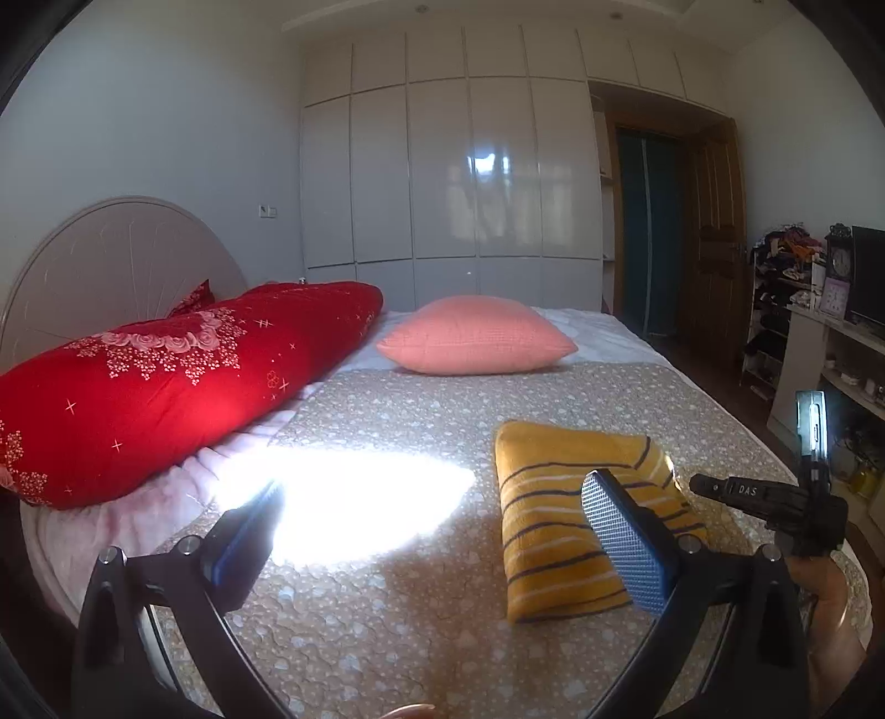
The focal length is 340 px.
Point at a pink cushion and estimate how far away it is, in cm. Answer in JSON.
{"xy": [456, 335], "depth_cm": 69.8}
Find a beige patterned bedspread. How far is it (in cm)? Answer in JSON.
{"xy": [348, 635], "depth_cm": 21.5}
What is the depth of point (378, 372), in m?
0.802
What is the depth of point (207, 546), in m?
0.061
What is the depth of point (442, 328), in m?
0.707
